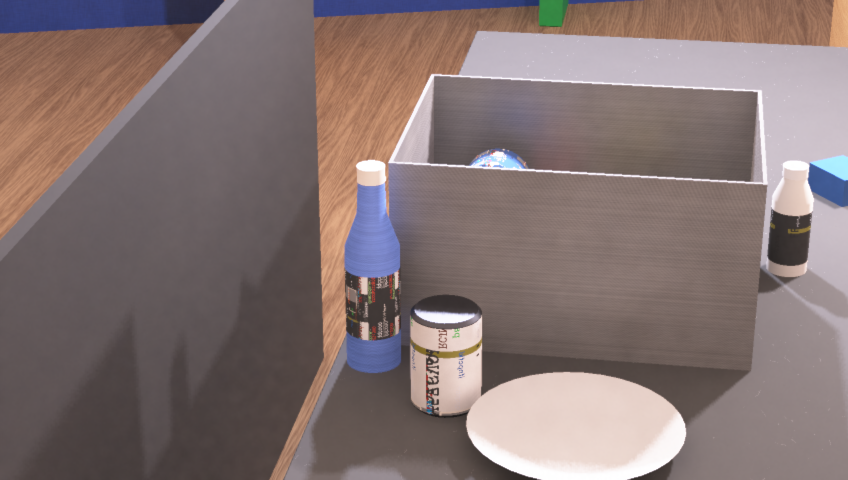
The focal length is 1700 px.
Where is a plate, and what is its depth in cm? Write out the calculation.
Location: (575, 427)
Edge pixels: (466, 425), (684, 425)
Size in the image = 684 - 466 = 218 px
Actual size ≈ 21.9 cm
Depth = focal length · actual size / size in the image = 1700 · 21.9 / 218 = 170.8 cm
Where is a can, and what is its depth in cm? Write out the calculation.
Location: (445, 355)
Edge pixels: (446, 295), (446, 417)
Size in the image = 417 - 295 = 122 px
Actual size ≈ 12.6 cm
Depth = focal length · actual size / size in the image = 1700 · 12.6 / 122 = 175.6 cm
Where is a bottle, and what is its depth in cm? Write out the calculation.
Location: (372, 278)
Edge pixels: (370, 161), (374, 372)
Size in the image = √((374 - 370)² + (372 - 161)²) = 211 px
Actual size ≈ 23.6 cm
Depth = focal length · actual size / size in the image = 1700 · 23.6 / 211 = 190.1 cm
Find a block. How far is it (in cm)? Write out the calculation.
Location: (830, 179)
Edge pixels: (828, 159), (828, 199)
Size in the image = 199 - 159 = 40 px
Actual size ≈ 5.7 cm
Depth = focal length · actual size / size in the image = 1700 · 5.7 / 40 = 242.2 cm
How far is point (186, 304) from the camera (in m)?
2.348
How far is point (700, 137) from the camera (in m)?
2.064
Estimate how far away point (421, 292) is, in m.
1.877
